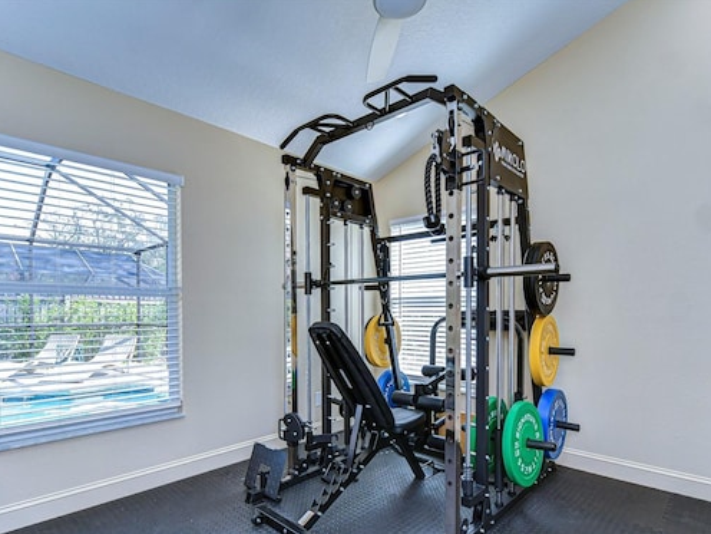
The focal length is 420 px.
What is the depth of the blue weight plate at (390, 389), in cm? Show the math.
Endpoints: (406, 375), (385, 400)
Physical span: about 26.2 cm
Span in the image = sqrt((406 - 385)^2 + (400 - 375)^2) = 33 px
Distance from the camera = focal length * physical span / span in the image = 420 * 26.2 / 33 = 333.5 cm
